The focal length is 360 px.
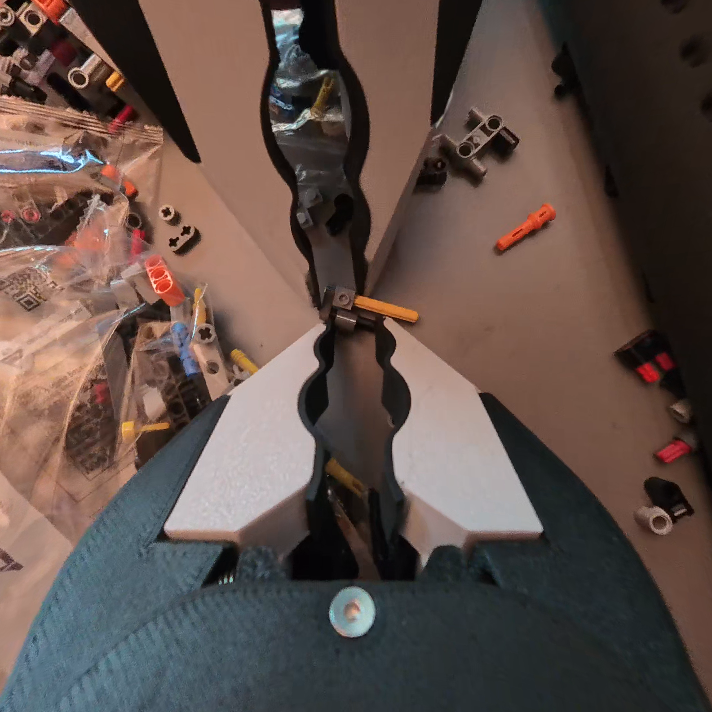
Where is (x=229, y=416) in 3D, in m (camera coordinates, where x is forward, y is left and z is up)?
(0.087, 0.030, -0.015)

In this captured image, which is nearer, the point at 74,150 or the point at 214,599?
the point at 214,599

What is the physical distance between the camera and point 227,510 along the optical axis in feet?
0.216

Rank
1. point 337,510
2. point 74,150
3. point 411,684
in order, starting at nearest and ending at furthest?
point 411,684 → point 337,510 → point 74,150

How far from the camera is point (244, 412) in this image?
0.088 meters

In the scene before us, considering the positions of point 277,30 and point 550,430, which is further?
point 277,30

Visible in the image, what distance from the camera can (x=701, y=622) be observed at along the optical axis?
13.1 centimetres

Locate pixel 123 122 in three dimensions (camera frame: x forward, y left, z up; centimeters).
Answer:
(16.8, 10.7, 10.7)

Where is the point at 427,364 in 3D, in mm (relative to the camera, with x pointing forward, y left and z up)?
(106, -21, -2)

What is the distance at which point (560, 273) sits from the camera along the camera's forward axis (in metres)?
0.149

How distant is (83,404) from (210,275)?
73 mm

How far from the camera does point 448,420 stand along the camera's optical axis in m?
0.086

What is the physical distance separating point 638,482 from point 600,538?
103 millimetres

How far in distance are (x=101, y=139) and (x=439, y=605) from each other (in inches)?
8.58

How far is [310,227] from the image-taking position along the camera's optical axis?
6.34 inches

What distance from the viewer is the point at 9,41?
0.150 m

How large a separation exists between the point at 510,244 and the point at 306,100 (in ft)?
0.361

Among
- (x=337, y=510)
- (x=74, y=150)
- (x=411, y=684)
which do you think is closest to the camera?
(x=411, y=684)

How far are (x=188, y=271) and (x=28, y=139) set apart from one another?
8.7 centimetres

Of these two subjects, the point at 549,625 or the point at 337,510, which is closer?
the point at 549,625

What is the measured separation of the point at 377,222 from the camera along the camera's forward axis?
0.118 m

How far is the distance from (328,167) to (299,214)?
0.085 ft

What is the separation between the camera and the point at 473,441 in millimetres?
80
